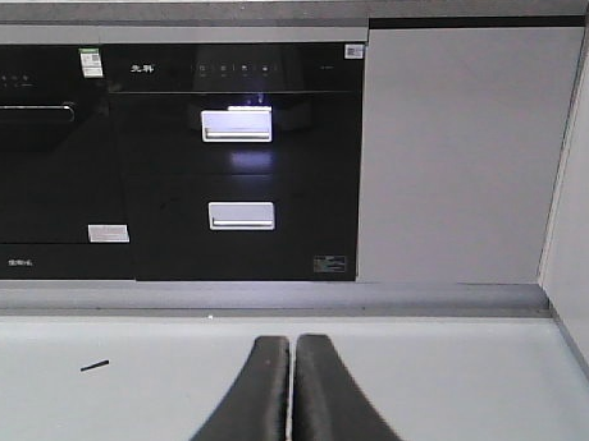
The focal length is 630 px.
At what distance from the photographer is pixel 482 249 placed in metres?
1.618

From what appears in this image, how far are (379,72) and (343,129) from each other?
0.155m

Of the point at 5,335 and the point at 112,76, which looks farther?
the point at 5,335

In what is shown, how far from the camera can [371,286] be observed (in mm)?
1682

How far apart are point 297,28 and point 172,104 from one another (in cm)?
33.5

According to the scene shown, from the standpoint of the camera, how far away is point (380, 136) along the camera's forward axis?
4.864 ft

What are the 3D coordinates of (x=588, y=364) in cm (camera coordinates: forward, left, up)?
(136.0, -62.4, -30.8)

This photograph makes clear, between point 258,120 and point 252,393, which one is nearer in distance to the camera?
point 252,393

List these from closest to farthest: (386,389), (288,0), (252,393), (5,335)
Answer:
(252,393)
(288,0)
(386,389)
(5,335)

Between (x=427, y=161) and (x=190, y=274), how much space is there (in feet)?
2.219

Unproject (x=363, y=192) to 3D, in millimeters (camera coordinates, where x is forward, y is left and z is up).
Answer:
(1552, -168, 69)

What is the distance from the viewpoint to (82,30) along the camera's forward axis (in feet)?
4.559

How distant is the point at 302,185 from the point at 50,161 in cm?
60.9

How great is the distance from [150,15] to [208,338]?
0.792 meters

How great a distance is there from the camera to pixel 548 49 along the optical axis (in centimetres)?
137.8

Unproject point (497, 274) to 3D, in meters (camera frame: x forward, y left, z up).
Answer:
(1.650, -0.525, -0.140)

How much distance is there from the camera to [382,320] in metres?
1.688

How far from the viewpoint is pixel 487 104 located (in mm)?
1439

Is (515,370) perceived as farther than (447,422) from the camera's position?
Yes

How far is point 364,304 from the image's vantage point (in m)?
1.711

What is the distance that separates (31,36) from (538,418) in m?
1.368

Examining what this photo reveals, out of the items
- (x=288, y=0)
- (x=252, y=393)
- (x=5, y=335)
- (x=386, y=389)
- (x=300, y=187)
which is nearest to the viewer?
(x=252, y=393)

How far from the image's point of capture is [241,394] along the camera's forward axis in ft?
0.311
